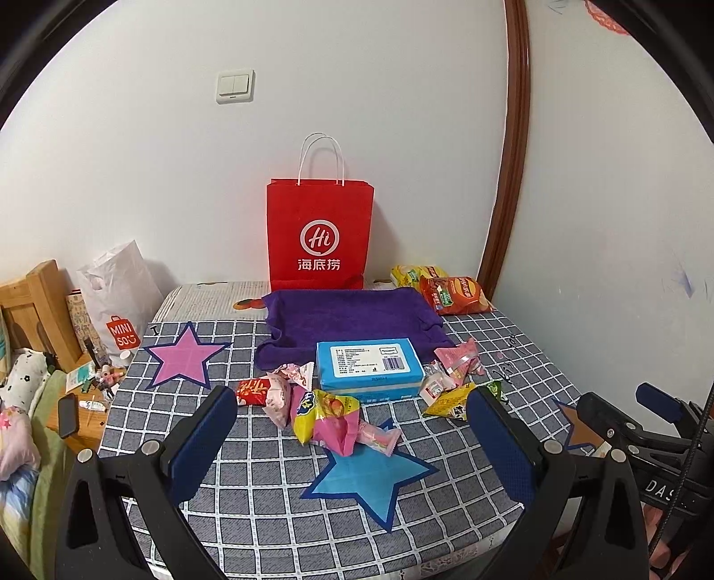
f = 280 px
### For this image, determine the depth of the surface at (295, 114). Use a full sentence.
By my estimate, the surface at (295, 114) is 0.516 metres from the camera.

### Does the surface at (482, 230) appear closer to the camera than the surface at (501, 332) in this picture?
no

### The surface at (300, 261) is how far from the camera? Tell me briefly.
The camera depth at the surface at (300, 261) is 0.607 metres.

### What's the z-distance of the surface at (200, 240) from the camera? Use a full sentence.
The surface at (200, 240) has a depth from the camera of 0.620 metres.

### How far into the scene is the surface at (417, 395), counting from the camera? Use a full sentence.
Looking through the camera, the surface at (417, 395) is about 0.430 metres away.

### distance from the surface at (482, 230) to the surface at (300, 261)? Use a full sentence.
The vector from the surface at (482, 230) to the surface at (300, 261) has a length of 0.608 metres.

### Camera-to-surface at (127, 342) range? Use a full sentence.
The surface at (127, 342) has a depth from the camera of 0.537 metres.

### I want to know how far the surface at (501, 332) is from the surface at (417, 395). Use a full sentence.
The real-world distance between the surface at (501, 332) and the surface at (417, 395) is approximately 0.329 metres.

